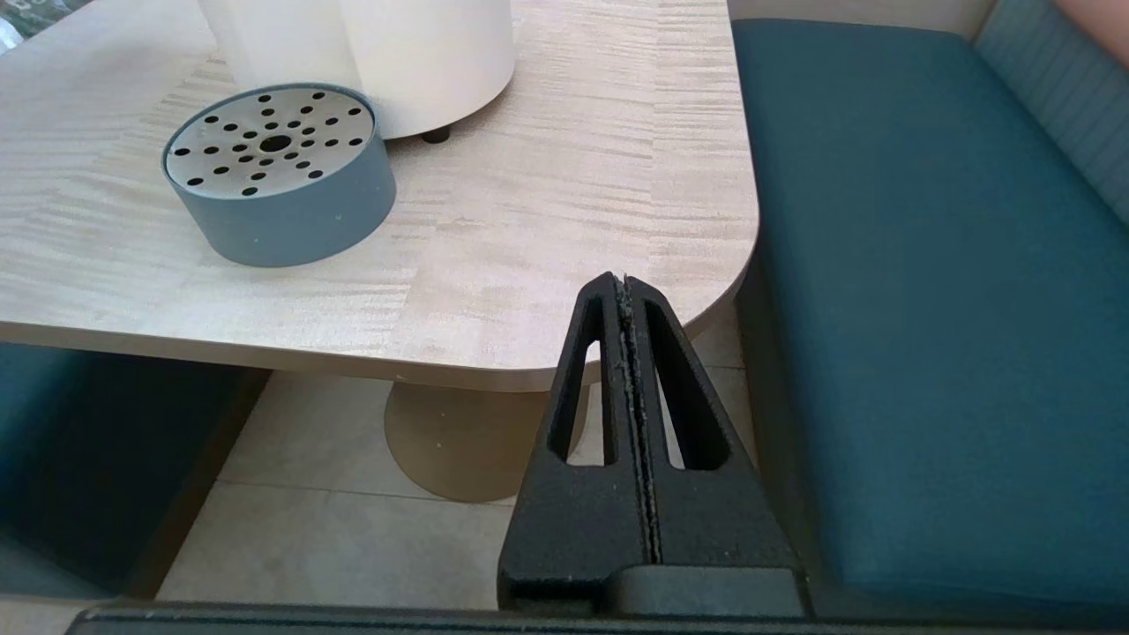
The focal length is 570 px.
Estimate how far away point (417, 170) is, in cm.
39.4
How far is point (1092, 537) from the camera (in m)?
0.510
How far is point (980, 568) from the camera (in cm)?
49.7
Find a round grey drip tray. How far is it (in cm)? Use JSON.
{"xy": [278, 173], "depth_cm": 31.5}
